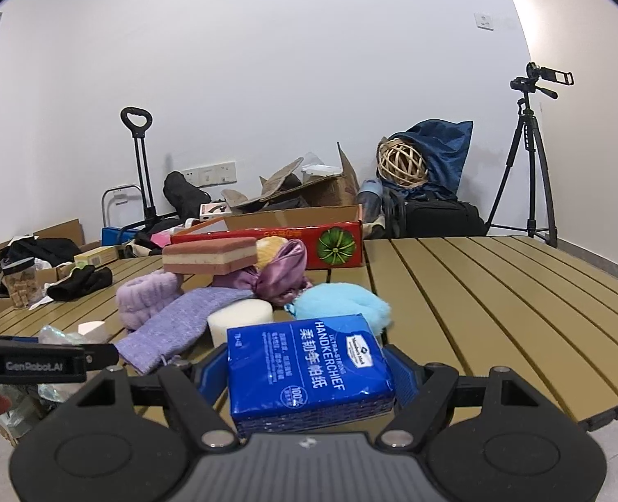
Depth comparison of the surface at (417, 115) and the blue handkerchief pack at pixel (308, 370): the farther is the surface at (417, 115).
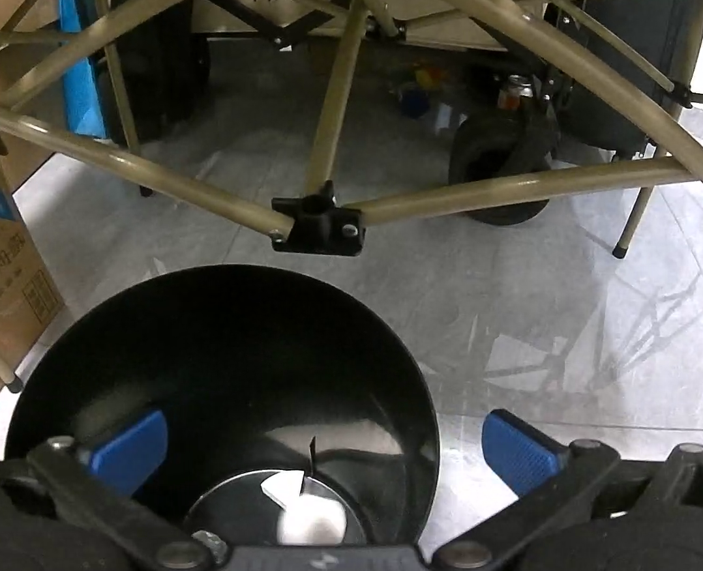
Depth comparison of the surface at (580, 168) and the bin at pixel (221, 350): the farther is the bin at pixel (221, 350).
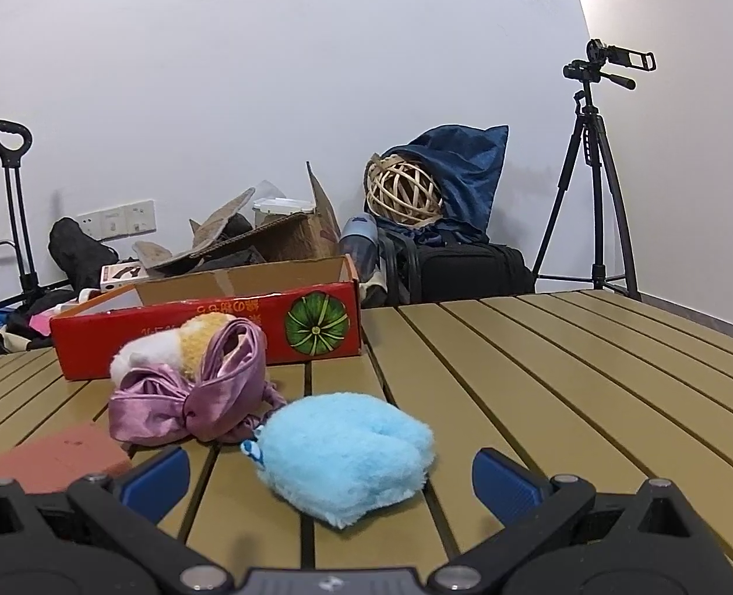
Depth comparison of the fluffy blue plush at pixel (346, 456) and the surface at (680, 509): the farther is the fluffy blue plush at pixel (346, 456).
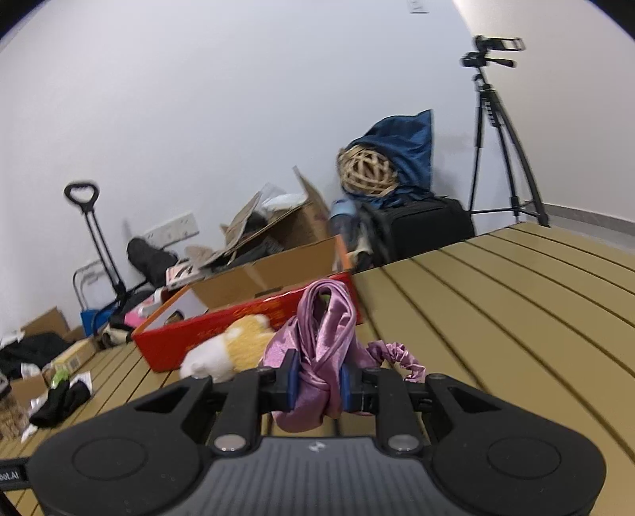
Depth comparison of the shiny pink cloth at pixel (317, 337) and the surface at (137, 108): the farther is the surface at (137, 108).
